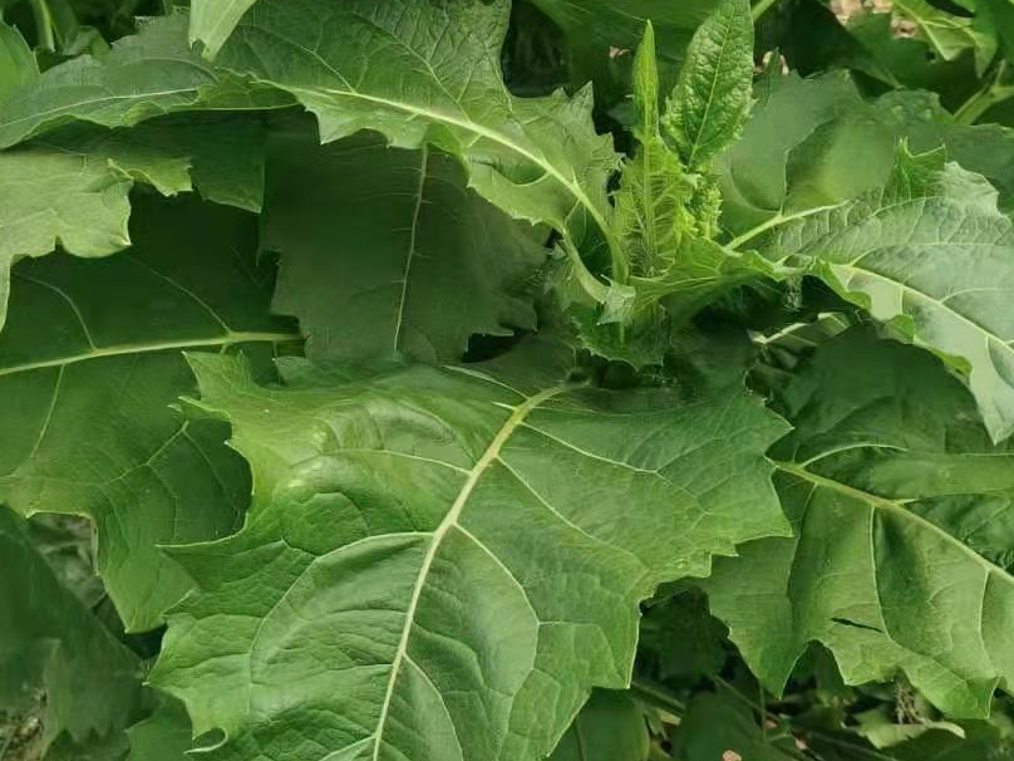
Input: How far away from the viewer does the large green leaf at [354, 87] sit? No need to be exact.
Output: about 40 inches
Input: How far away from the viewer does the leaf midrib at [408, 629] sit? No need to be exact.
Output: about 34 inches
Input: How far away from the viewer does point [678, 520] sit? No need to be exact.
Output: about 35 inches
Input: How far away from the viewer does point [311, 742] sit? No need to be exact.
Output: about 33 inches
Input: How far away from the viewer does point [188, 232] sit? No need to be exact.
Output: about 43 inches
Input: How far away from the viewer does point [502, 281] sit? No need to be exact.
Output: about 43 inches
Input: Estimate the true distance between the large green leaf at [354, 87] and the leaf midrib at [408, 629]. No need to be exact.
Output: about 11 inches
